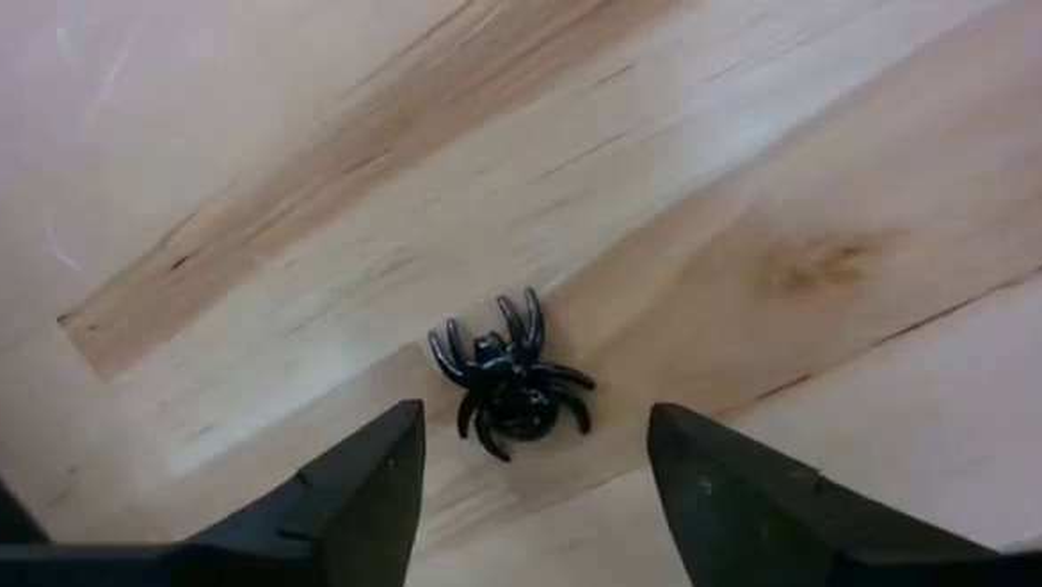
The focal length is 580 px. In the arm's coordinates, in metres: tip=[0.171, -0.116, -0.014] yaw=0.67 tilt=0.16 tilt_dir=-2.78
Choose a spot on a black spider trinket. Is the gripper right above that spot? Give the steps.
Black spider trinket: at (511, 372)
Spot straight below the gripper: (542, 426)
Gap right in the image ≈ -0.006 m
Gap up in the image ≈ 0.011 m
Image right, in the arm's axes = (cos(yaw), sin(yaw)) = (cos(0.67), sin(0.67)) = (0.784, 0.621)
Image up, in the arm's axes = (-sin(yaw), cos(yaw)) = (-0.621, 0.784)
Move = gap right × image right + gap up × image up = -0.006 × (0.784, 0.621) + 0.011 × (-0.621, 0.784) = (-0.012, 0.005) m
Target = tip + move = (0.171, -0.116) + (-0.012, 0.005) = (0.159, -0.111) m
Length of the move = √((-0.012)² + 0.005²) = 0.013 m
Lined up (within 0.02 m)? 0.013 < 0.02, so yes
